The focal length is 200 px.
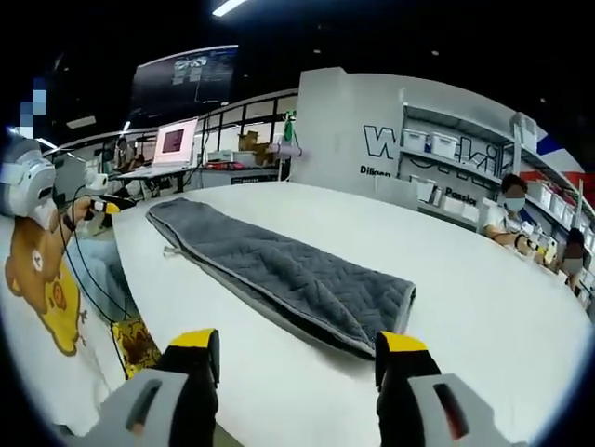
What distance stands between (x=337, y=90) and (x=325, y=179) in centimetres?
148.5

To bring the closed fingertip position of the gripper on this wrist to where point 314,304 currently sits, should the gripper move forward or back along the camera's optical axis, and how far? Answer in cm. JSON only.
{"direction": "forward", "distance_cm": 9.0}

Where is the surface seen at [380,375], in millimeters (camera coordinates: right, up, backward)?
(41, -68, -75)

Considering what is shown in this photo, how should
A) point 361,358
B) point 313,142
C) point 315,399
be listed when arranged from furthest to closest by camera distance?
point 313,142 → point 361,358 → point 315,399

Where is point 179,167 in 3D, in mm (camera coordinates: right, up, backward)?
(-542, 332, -728)

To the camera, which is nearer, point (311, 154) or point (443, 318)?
point (443, 318)

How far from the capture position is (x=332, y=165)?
2811mm

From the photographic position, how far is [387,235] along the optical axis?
1.752ft

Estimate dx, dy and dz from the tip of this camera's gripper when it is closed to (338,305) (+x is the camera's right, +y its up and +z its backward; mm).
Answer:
(35, -21, -86)

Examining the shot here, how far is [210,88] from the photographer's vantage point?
2.057 feet

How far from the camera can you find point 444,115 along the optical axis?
136.9cm

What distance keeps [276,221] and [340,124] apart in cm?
268.2

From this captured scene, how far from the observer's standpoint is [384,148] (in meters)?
2.344

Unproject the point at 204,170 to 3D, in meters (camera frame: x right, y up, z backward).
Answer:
(-1.366, 1.004, -2.488)

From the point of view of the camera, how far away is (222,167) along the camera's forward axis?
2478 mm

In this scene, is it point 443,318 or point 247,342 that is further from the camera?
point 443,318

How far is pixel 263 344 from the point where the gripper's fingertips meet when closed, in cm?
8.5

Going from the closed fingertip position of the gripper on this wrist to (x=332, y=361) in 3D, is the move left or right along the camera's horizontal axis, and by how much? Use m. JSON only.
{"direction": "right", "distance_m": 0.021}

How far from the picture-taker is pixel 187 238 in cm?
34.4

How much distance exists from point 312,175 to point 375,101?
157.2 cm

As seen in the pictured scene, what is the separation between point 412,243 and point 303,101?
312.0 cm

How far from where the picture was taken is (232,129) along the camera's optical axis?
4.316 m

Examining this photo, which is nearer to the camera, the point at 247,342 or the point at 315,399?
the point at 315,399

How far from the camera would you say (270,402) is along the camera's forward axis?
11.7 cm

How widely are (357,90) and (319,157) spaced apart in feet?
4.185

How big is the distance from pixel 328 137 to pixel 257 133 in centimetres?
117.1

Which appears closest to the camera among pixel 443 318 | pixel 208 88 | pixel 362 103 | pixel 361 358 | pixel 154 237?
pixel 361 358
